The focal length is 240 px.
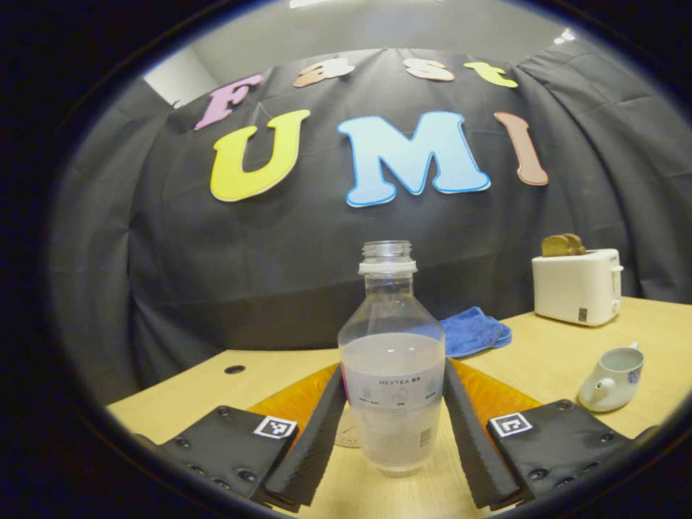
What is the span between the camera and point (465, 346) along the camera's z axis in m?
0.388

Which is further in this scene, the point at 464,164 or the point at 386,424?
the point at 464,164

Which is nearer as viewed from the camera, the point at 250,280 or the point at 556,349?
the point at 556,349

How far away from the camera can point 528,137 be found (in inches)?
20.72

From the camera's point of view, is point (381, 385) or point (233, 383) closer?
point (381, 385)

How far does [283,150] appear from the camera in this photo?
0.627 m

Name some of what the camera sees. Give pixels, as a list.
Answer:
- round coaster [348,432]
- water bottle [391,360]

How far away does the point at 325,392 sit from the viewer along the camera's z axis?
0.334ft

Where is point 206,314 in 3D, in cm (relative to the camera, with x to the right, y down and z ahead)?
(-47.5, 19.9, 64.8)

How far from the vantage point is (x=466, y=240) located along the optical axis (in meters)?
0.548

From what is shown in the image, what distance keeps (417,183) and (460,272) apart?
0.970ft

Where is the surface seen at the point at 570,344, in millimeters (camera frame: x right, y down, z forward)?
(418, 190, 251)

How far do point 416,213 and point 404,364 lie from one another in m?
0.533

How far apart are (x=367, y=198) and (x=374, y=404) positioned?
0.556 metres

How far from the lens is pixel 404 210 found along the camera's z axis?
0.573 m

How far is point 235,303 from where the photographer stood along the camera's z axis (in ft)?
2.067

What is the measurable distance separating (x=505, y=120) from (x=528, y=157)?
192 millimetres

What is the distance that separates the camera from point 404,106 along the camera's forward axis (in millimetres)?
592
